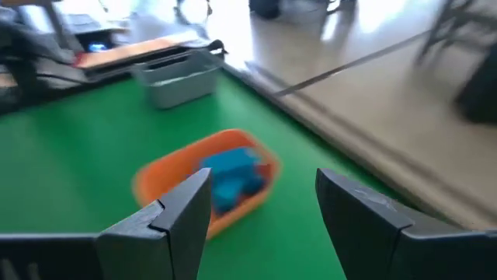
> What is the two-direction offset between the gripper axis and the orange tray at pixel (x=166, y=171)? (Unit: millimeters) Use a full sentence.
The sideways and vertical offset from the gripper's axis to the orange tray at pixel (x=166, y=171) is 111 millimeters left and 94 millimeters down.
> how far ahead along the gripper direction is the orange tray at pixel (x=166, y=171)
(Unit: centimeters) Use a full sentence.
Along where the gripper points, the separation between its tips and the orange tray at pixel (x=166, y=171) is 18 centimeters.
